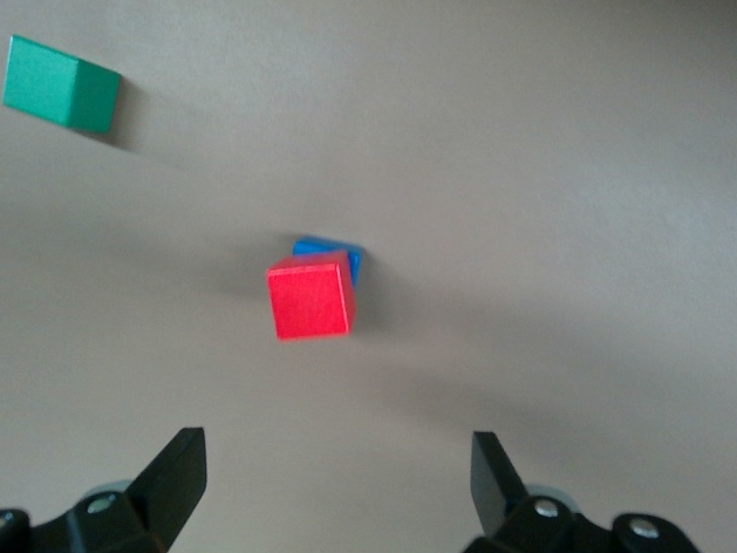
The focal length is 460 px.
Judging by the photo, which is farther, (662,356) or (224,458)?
(224,458)

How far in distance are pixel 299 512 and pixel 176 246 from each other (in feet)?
0.932

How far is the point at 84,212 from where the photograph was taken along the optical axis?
392 millimetres

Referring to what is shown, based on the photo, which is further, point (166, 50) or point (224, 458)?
point (224, 458)

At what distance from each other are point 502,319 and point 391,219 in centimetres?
13.0

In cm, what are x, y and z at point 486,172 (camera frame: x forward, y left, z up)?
(36.8, -9.6, 8.5)

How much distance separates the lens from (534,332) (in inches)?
15.60

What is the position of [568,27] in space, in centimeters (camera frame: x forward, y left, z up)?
(34.1, -15.3, 19.0)

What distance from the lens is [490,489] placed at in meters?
0.123

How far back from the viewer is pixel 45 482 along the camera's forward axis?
1.492 ft

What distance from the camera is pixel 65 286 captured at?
16.06 inches

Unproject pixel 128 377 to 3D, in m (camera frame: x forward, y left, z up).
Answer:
(0.425, 0.226, -0.095)

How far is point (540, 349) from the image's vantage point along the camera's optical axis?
399mm

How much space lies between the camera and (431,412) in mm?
418

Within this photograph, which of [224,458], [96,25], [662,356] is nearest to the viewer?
[96,25]

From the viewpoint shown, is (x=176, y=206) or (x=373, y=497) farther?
(x=373, y=497)

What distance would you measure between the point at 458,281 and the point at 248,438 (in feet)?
0.813

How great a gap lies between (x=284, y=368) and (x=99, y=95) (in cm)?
26.8

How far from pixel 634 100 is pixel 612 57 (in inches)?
1.46

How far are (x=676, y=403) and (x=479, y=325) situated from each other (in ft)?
0.644

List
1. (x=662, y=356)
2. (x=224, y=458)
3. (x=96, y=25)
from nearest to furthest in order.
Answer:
(x=96, y=25), (x=662, y=356), (x=224, y=458)

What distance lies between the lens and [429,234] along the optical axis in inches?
15.02

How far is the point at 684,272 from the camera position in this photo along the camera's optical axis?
378 mm
